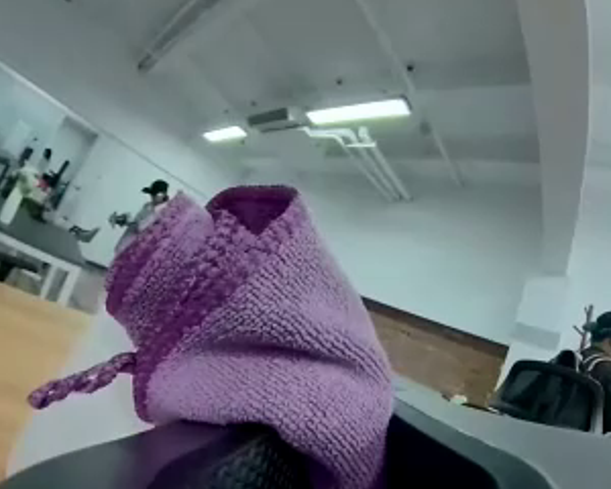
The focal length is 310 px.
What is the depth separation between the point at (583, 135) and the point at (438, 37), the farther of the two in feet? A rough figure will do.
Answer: 4
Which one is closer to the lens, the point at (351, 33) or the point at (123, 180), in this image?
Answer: point at (351, 33)
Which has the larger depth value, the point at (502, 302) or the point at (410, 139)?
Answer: point at (410, 139)
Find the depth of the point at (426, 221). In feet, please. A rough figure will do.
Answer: 12
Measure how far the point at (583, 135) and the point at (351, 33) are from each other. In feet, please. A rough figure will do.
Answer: 8
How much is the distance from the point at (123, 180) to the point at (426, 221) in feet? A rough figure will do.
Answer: 18
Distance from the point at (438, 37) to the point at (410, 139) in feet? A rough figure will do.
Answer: 4
